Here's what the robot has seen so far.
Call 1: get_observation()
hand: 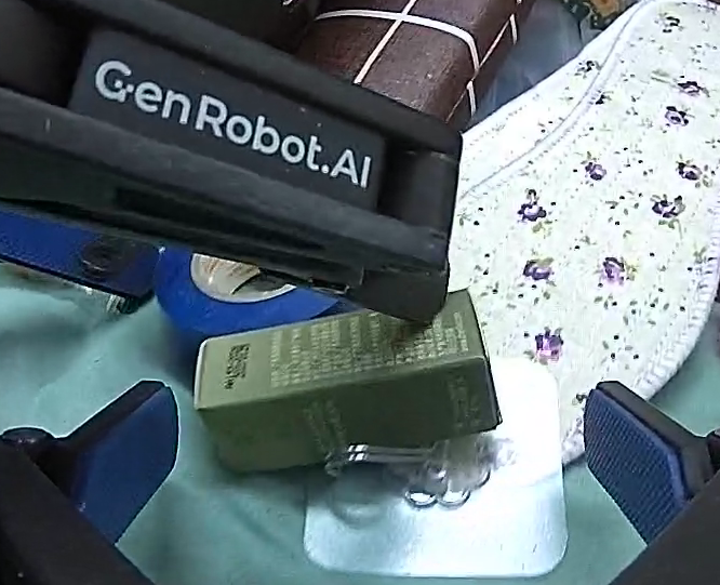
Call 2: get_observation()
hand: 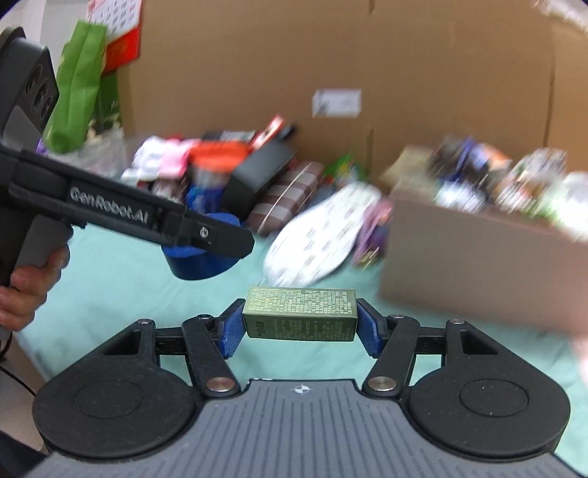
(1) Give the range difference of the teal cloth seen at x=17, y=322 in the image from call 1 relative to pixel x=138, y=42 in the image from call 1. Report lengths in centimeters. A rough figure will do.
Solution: The teal cloth seen at x=17, y=322 in the image from call 1 sits 13cm further back.
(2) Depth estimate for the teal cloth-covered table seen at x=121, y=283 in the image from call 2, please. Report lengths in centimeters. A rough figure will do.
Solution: 28cm or so.
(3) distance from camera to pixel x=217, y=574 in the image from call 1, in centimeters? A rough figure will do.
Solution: About 16cm from the camera.
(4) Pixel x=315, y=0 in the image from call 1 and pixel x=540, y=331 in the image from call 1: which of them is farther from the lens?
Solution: Pixel x=315, y=0 in the image from call 1.
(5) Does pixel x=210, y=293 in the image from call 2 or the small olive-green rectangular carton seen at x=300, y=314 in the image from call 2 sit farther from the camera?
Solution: Pixel x=210, y=293 in the image from call 2, I'd say.
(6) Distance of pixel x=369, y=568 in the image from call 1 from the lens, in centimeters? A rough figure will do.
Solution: Approximately 16cm.
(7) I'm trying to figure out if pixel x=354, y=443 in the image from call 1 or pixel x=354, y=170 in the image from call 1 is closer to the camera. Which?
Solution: Pixel x=354, y=170 in the image from call 1, it seems.
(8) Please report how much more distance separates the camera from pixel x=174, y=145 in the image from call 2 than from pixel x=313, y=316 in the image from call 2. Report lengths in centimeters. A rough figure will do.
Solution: Roughly 30cm.
